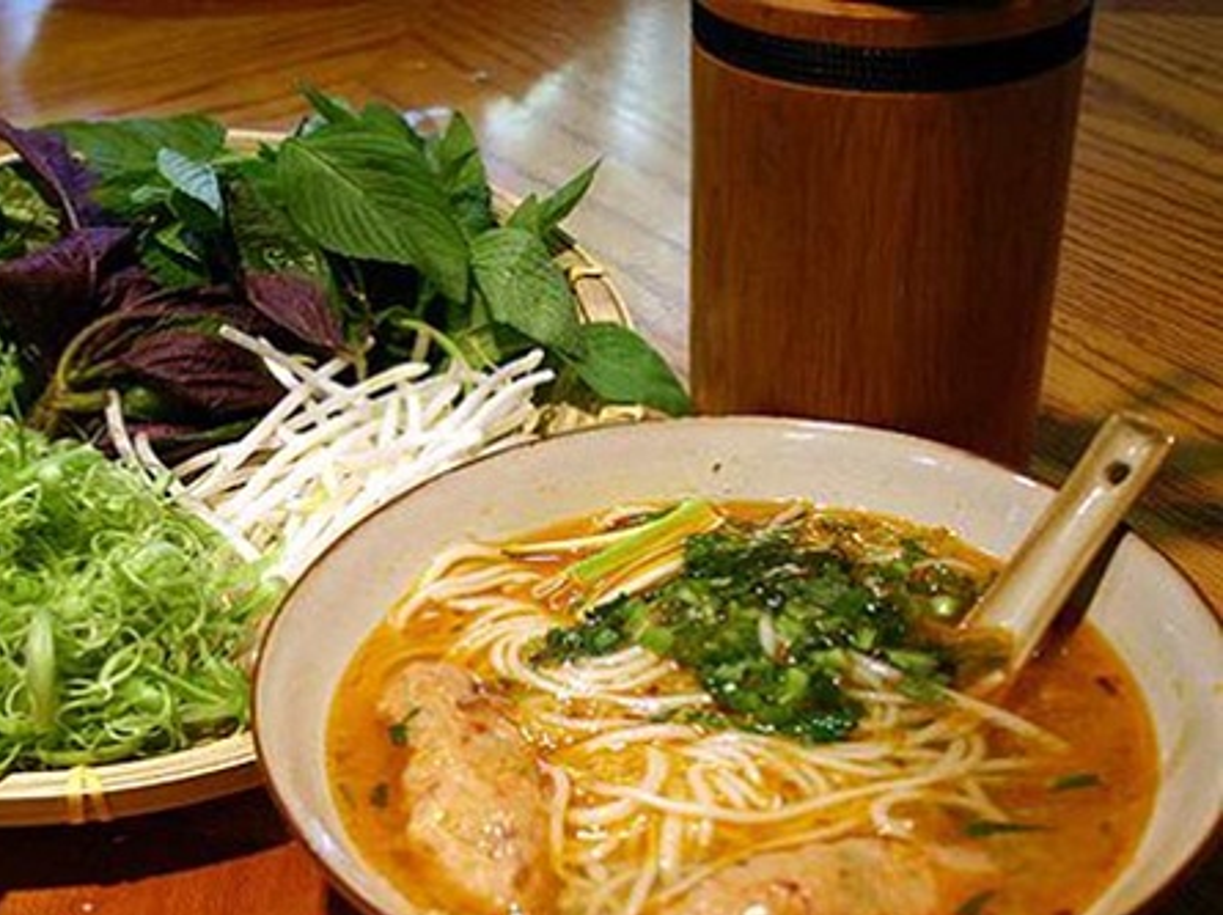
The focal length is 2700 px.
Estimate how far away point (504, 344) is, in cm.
71.7
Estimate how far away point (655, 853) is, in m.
0.515
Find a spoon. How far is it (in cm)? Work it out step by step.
Position in the image: (1062, 548)
Endpoints: (971, 691), (1147, 421)
Size in the image = sqrt((1147 - 971)**2 + (691 - 421)**2) = 322 px
Physical size ~ 6.5 cm
Depth = focal length * physical size / size in the image = 2700 * 6.5 / 322 = 54.5 cm
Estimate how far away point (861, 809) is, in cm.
51.7
